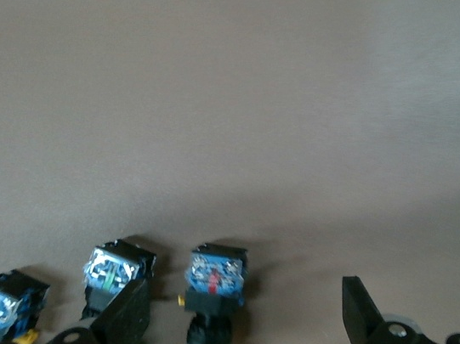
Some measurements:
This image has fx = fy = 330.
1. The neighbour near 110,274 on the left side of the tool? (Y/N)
Y.
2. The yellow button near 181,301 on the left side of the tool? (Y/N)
Y.
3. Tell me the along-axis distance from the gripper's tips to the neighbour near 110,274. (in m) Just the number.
0.046
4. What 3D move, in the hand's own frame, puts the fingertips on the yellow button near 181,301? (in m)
left 0.044, down 0.034, forward 0.044
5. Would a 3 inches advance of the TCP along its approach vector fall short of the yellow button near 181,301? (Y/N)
N.
